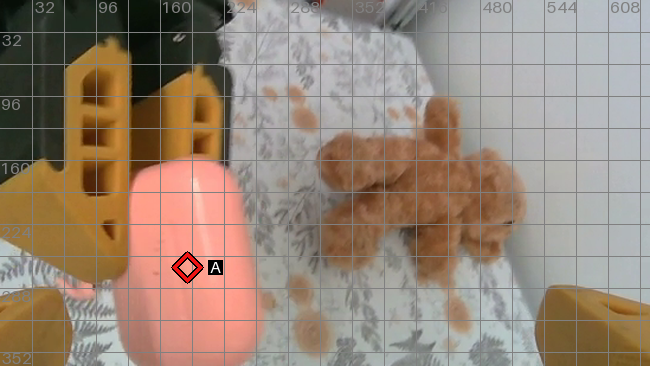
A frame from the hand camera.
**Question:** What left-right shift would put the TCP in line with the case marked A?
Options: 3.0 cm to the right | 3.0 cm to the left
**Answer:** 3.0 cm to the left

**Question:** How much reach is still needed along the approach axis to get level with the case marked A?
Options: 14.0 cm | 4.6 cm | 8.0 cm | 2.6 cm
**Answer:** 2.6 cm

